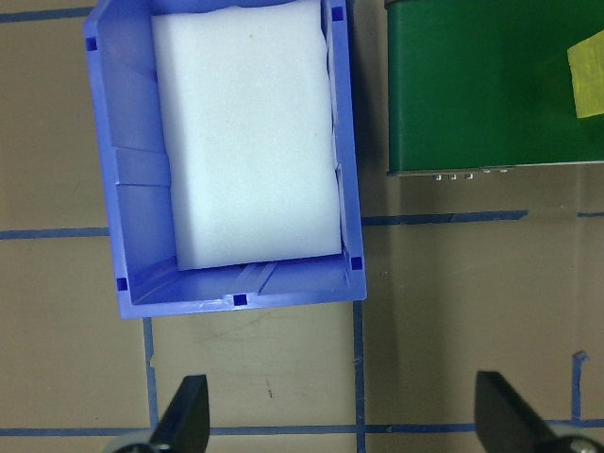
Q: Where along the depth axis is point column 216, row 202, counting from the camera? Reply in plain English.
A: 45.0 cm or so.
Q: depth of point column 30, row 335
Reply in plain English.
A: Looks like 51.9 cm.
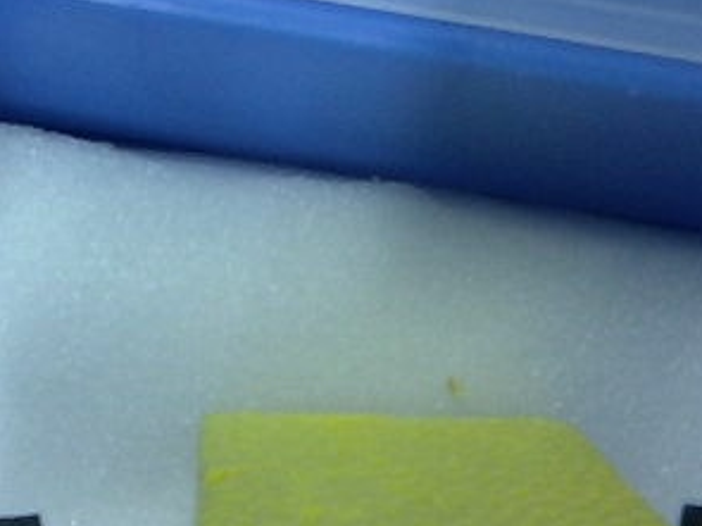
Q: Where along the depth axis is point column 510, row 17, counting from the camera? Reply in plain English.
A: 14.2 cm or so.
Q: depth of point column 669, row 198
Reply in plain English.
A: Looks like 17.9 cm.
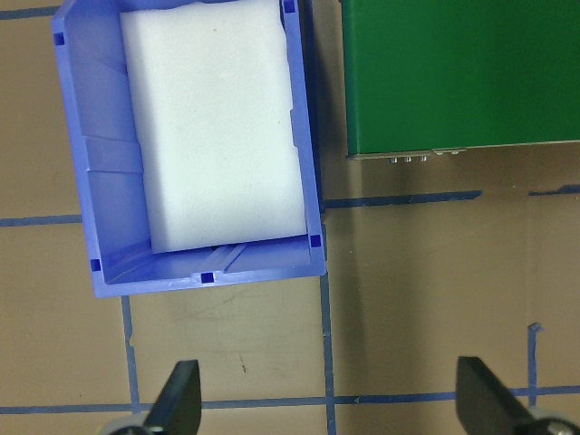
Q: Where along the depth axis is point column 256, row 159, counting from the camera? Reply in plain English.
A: 45.2 cm or so.
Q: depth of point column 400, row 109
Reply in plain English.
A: Looks like 40.1 cm.
